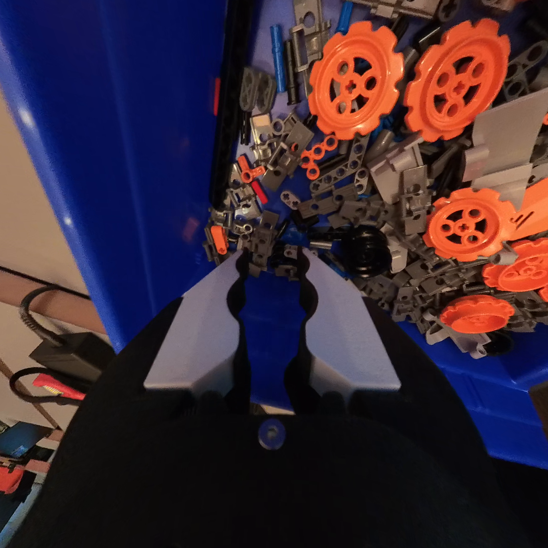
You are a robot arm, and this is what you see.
Depth-wise, the point at (525, 385) exceeds the point at (262, 541) by 144 mm.
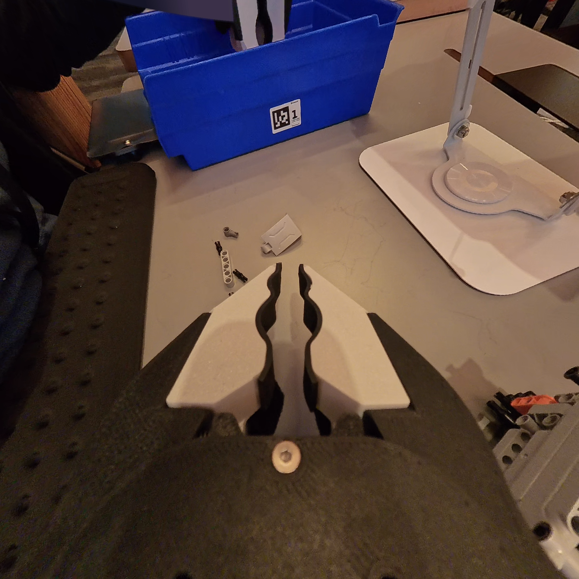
Depth-wise, the point at (270, 137) exceeds the point at (421, 365) by 242 mm.
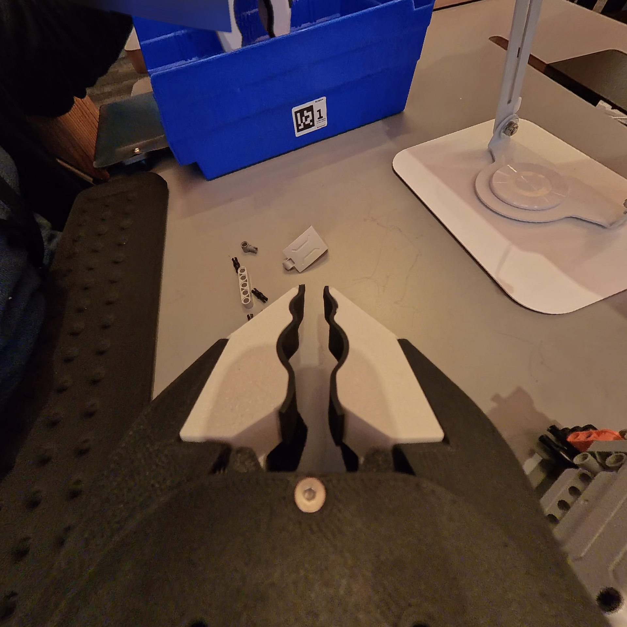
Depth-wise, the point at (162, 212) exceeds the point at (403, 345) by 188 mm.
